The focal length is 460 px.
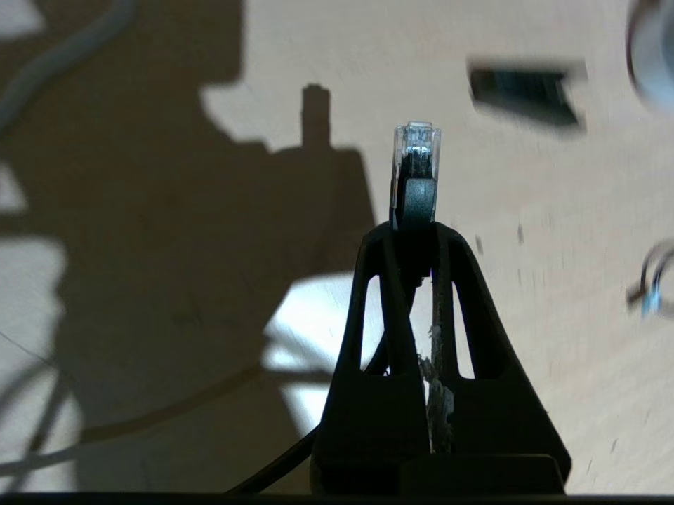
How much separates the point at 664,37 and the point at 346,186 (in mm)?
189

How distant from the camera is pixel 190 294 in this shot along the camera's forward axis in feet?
0.705

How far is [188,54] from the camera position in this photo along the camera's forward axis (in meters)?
0.210

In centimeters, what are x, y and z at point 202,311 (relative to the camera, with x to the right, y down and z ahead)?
(-6.2, 2.7, 21.6)

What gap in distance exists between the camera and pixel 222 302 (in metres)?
0.218

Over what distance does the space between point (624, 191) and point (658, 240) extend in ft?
0.131

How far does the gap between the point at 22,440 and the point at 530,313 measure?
254 mm

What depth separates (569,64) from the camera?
0.246 m

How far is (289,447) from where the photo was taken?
22.7 centimetres

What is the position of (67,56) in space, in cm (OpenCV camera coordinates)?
(-11.3, -8.3, 20.1)

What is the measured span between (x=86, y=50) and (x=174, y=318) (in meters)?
0.122

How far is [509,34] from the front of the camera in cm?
23.6

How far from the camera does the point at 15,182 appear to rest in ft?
0.660

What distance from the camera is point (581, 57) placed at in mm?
247
